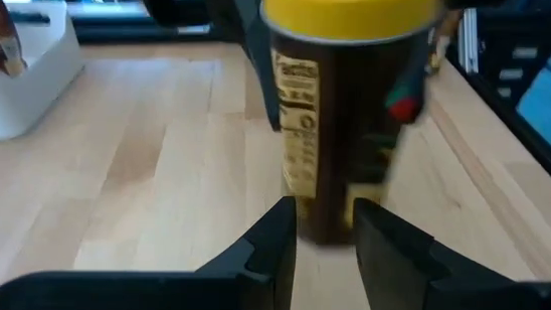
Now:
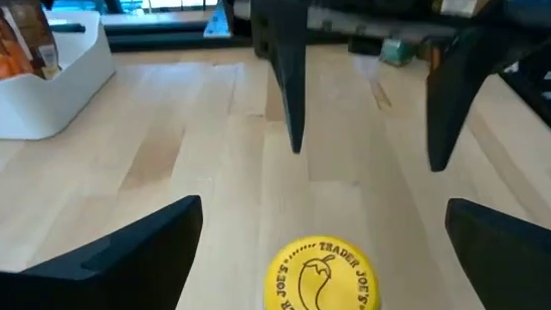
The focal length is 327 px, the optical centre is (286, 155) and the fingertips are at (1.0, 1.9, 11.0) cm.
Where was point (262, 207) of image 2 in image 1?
[248, 207]
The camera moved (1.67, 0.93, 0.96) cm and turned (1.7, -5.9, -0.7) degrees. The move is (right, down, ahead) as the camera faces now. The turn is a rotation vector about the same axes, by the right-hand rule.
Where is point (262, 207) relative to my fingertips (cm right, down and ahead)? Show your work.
In image 1: (248, 207)
Lens distortion: small
Corrected for the turn = (248, 207) rotated by (-1.7, 5.9, 0.7) degrees = (281, 216)
Shift in x = 281 - 262 = 19 px
Pixels from centre = 281 - 286 = -5 px
Depth = (focal length × move right - pixels from centre × move ahead) / shift = (327 × 1.67 - (-5) × 0.96) / 19 = (546.09 - (-4.8)) / 19 = 550.89 / 19 = 29.0 cm
Right of the camera = (x - centre x) × depth / focal length = (262 - 286) × 29.0 / 327 = -2.1 cm
Down from the camera = (y - centre y) × depth / focal length = (207 - 155) × 29.0 / 327 = 4.6 cm
From the fingertips = (right, down, depth) - fingertips = (-2.1, 4.6, 29.0) - (1.0, 1.9, 11.0) = (-3.1, 2.7, 18.0) cm
Between the fingers? no
